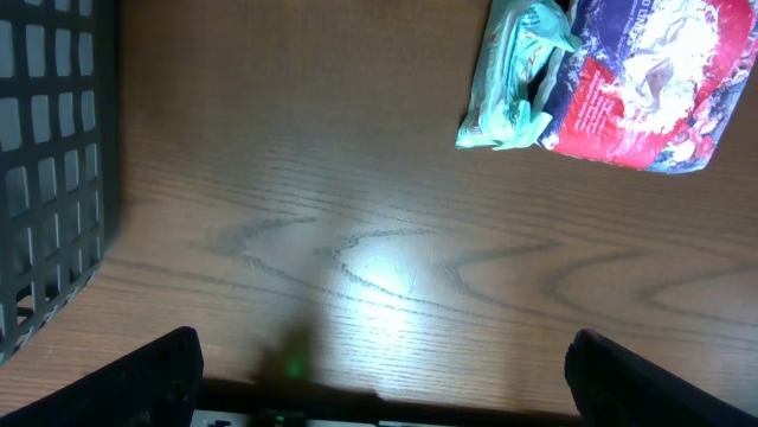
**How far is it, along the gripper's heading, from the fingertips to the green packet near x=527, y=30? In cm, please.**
20.5 cm

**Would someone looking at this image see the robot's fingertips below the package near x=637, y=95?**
yes

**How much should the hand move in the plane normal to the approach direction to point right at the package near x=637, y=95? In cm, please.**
right by 16.9 cm, up by 3.2 cm

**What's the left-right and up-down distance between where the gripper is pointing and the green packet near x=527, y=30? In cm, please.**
right by 9.5 cm, up by 7.0 cm

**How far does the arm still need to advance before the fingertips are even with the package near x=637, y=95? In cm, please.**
19.0 cm

